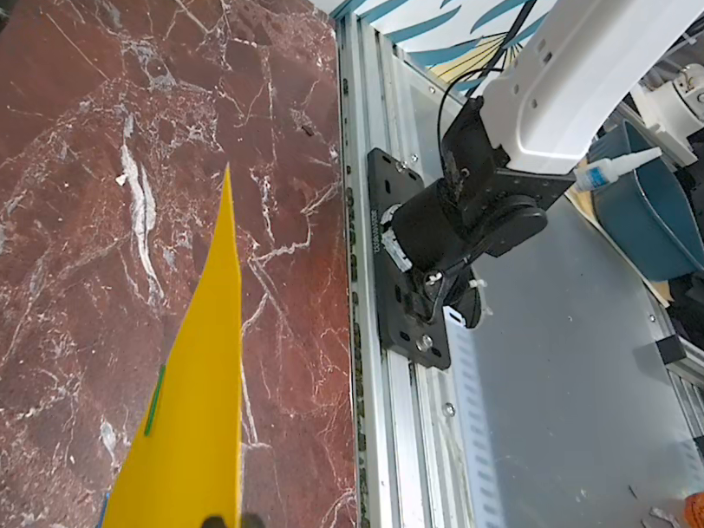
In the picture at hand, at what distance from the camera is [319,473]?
1.231 feet

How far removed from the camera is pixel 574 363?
67.3 cm

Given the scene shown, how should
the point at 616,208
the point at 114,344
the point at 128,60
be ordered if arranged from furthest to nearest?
the point at 616,208 > the point at 128,60 > the point at 114,344

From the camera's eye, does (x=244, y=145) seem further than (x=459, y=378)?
No

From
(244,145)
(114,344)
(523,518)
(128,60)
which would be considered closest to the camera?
(114,344)

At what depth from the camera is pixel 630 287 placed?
0.90 metres

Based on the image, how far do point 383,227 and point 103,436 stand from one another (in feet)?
1.00

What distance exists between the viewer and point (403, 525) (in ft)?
1.33

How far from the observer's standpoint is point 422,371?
488 millimetres

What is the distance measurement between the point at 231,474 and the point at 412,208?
0.42 meters

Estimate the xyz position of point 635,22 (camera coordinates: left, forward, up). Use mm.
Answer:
(-147, 343, 123)

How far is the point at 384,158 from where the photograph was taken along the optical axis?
57.9 cm

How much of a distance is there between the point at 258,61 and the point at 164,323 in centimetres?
28.4

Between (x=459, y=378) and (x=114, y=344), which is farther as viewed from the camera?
(x=459, y=378)

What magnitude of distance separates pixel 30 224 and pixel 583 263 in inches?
27.51

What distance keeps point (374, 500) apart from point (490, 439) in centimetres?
14.7

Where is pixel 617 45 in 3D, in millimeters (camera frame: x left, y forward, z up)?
(-143, 354, 116)

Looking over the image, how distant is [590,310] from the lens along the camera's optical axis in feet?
2.52

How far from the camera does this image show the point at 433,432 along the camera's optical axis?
46.6 centimetres

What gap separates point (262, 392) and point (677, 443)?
574 mm

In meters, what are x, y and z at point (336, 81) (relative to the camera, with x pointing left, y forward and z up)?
(0.020, 0.608, 0.181)

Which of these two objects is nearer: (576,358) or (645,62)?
(645,62)

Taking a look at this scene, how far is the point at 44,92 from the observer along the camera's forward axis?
1.094 feet
